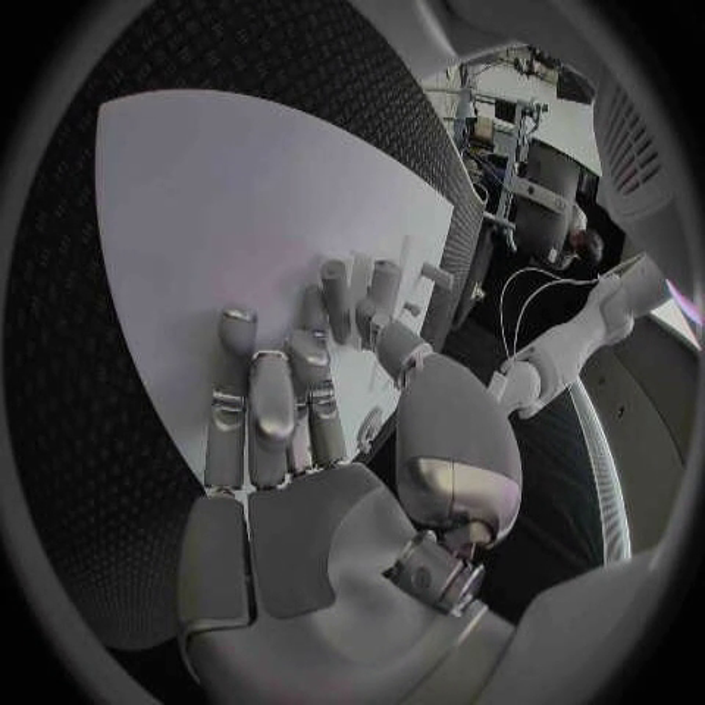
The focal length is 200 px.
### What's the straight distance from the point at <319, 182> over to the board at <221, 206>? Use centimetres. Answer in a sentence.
That's roughly 5.8 centimetres.

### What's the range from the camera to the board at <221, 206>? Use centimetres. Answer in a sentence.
It's roughly 6.9 centimetres from the lens.

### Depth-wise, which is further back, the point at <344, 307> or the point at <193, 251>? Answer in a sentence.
The point at <344, 307> is more distant.

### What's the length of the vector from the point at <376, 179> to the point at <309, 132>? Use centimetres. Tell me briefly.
6.7 centimetres

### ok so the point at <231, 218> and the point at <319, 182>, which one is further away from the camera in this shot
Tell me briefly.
The point at <319, 182>, I'd say.

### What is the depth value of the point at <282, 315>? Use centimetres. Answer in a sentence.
Its depth is about 12.1 centimetres.

